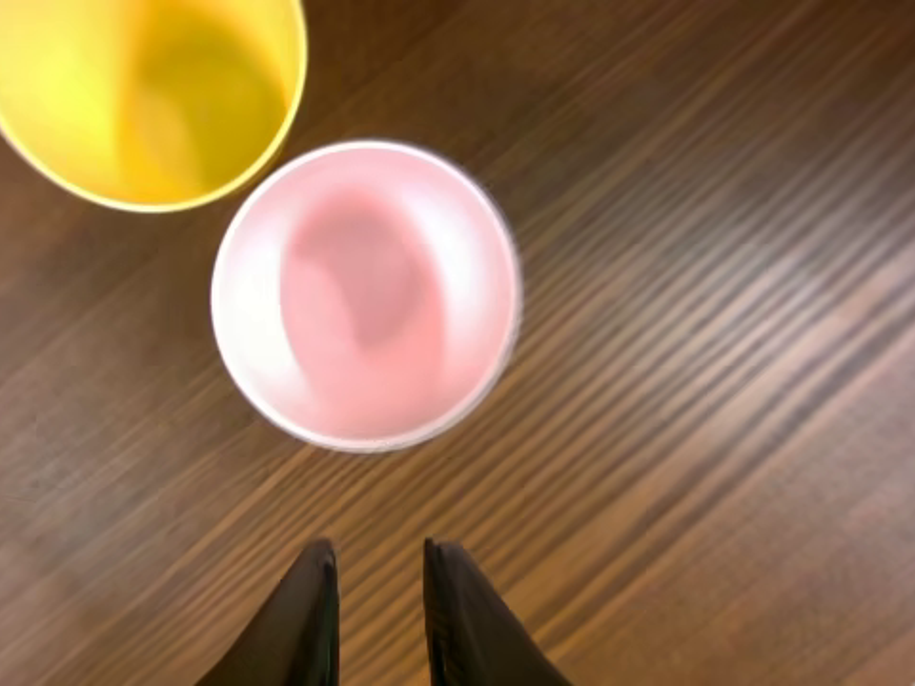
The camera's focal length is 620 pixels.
Question: If you push the yellow cup near (138,96) sideways from its right side, as seen from the camera, does it move toward the gripper or away from the gripper? Format: JSON
Answer: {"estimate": "away from the gripper"}

Question: Would moving the gripper leftward in the image take it from the pink cup near (366,292) toward the yellow cup near (138,96)? Format: JSON
Answer: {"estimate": "yes"}

Question: If the image is covered over from the top downward, is the pink cup near (366,292) hidden before the yellow cup near (138,96)? Format: JSON
Answer: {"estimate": "no"}

